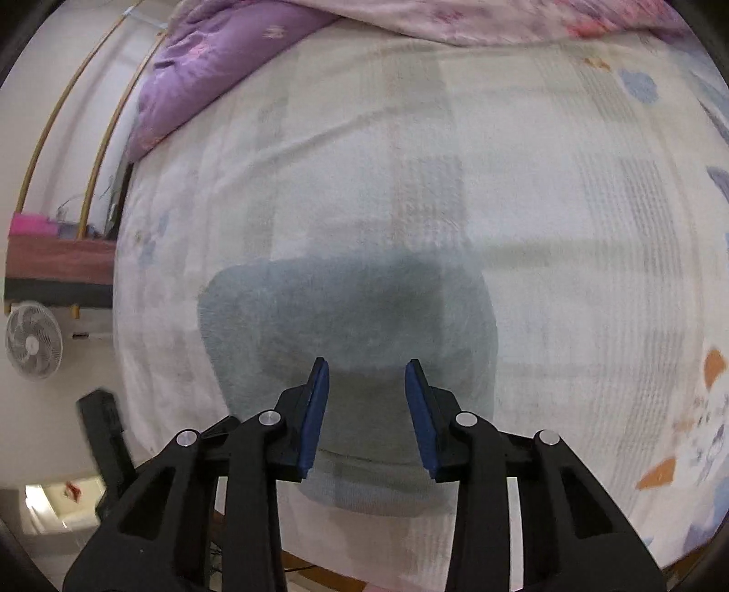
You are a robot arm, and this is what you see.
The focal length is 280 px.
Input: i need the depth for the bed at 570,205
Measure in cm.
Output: Estimated at 18.7 cm.
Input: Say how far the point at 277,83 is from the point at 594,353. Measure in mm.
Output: approx 554 mm
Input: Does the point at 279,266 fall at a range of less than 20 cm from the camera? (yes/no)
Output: no
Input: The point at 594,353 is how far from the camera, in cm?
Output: It's roughly 16.9 cm from the lens.
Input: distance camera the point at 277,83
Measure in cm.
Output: Roughly 35.2 cm from the viewpoint.
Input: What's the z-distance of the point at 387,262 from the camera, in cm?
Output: About 25.5 cm.
